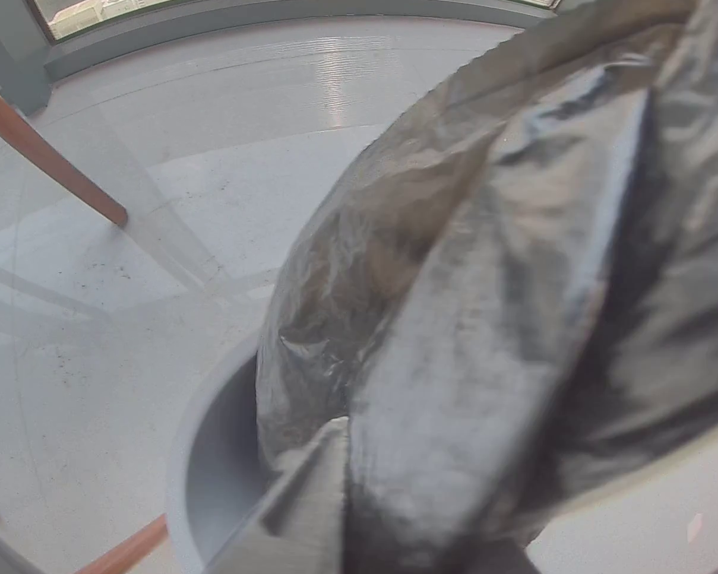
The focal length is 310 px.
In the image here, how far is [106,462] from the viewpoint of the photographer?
30.7 centimetres

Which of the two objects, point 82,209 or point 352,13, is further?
point 352,13

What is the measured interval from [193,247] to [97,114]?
386mm

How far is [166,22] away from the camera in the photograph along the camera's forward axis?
1.447 feet

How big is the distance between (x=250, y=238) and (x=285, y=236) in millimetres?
51

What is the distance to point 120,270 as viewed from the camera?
0.377 meters

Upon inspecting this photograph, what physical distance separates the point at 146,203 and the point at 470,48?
0.806m

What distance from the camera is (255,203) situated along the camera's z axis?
0.440 m

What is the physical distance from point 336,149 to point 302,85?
6.79 inches

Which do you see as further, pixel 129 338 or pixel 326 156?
pixel 326 156

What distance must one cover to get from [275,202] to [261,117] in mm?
181

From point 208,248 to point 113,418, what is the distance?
0.266m

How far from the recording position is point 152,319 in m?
0.368

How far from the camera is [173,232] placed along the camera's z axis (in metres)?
0.406

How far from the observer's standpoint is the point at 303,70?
0.531 m

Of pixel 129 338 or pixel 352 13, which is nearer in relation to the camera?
pixel 129 338

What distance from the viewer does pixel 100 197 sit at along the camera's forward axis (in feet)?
1.076

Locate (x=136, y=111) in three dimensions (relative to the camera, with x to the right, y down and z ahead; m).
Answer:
(-0.420, -0.321, 0.449)

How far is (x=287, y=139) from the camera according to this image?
0.480 m

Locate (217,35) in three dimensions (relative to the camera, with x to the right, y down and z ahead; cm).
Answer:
(-31.8, -55.0, 51.9)

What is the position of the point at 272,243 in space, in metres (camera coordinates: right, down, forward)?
(-0.123, -0.062, 0.428)
